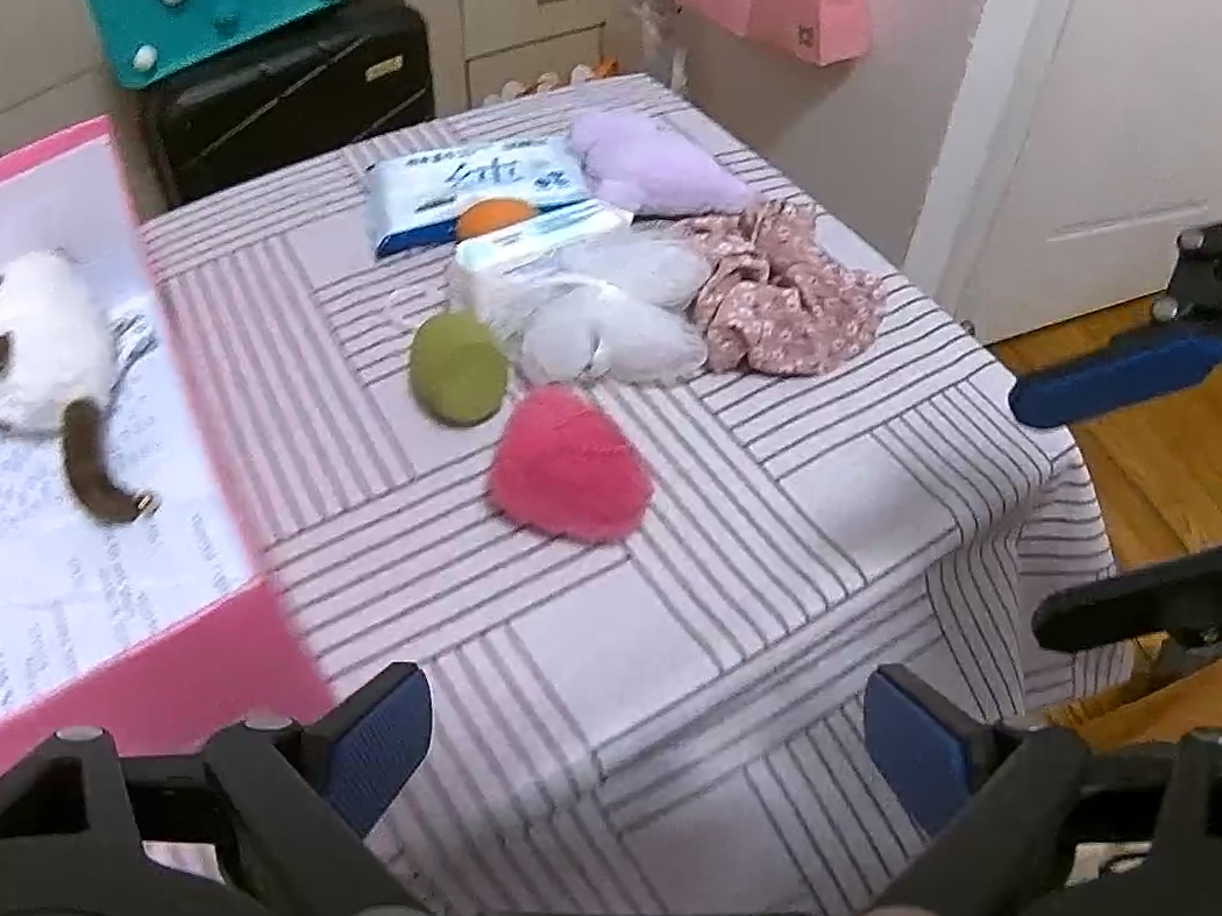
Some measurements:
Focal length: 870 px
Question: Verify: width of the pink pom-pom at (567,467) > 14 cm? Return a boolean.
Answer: False

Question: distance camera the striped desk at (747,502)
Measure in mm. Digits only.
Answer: 353

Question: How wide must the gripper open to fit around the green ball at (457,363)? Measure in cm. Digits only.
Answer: 4.2

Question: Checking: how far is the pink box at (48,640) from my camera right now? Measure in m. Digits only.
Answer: 0.283

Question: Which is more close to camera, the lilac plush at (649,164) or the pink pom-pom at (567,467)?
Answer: pink pom-pom

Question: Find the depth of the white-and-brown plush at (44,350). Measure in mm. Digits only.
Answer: 308

